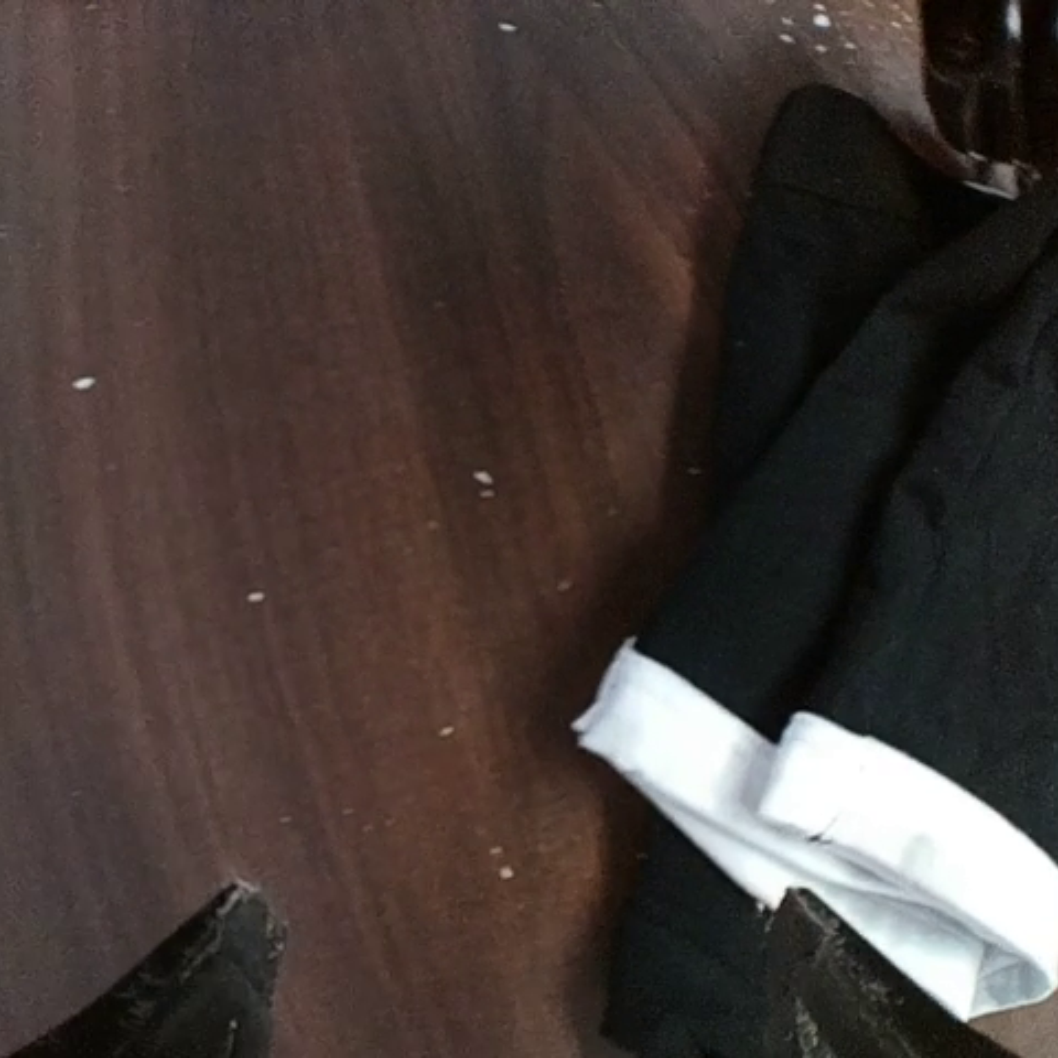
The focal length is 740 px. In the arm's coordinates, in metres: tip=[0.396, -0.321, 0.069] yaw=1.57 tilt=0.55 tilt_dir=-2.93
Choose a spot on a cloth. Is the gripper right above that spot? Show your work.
Cloth: at (865, 704)
Where the gripper would land: (551, 828)
Gap right in the image ≈ 0.058 m
Gap up in the image ≈ 0.029 m
Image right, in the arm's axes = (cos(yaw), sin(yaw)) = (cos(1.57), sin(1.57)) = (0.001, 1.000)
Image up, in the arm's axes = (-sin(yaw), cos(yaw)) = (-1.000, 0.001)
Move = gap right × image right + gap up × image up = 0.058 × (0.001, 1.000) + 0.029 × (-1.000, 0.001) = (-0.029, 0.058) m
New position = tip + move = (0.396, -0.321) + (-0.029, 0.058) = (0.367, -0.263) m
Distance to move = √((-0.029)² + 0.058²) = 0.065 m
Lined up (within 0.02 m)? 0.065 ≥ 0.02, so no
